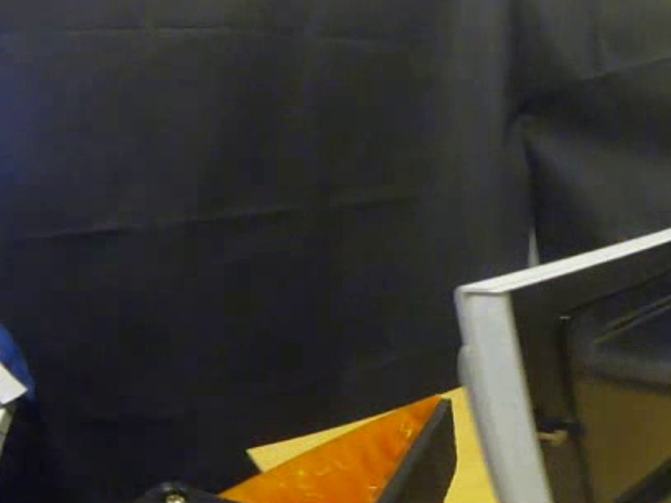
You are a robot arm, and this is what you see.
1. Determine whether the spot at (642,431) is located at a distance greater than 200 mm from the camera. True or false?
True.
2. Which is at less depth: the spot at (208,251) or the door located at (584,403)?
door located at (584,403)
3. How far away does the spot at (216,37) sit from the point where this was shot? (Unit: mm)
922
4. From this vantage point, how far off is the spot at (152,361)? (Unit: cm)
91.7
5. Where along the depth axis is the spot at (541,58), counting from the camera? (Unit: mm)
1081
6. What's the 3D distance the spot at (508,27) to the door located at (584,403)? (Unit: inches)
45.4
